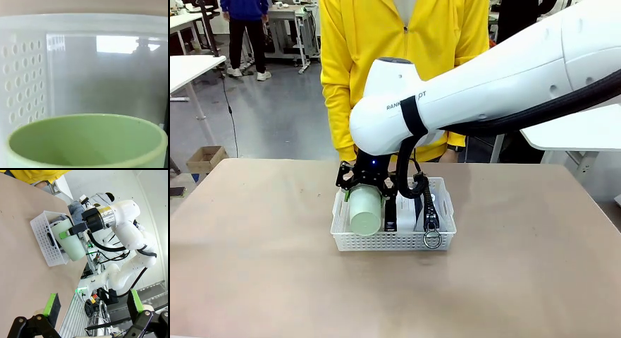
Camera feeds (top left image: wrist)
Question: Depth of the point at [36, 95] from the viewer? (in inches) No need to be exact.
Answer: 8 in

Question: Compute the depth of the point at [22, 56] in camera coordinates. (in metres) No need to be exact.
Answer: 0.17 m

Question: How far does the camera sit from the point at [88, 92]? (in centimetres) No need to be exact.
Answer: 21 cm

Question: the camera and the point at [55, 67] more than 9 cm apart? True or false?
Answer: true

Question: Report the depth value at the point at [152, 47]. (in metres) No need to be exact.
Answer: 0.19 m

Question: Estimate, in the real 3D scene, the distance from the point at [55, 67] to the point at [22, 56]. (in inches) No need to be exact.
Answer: 2 in

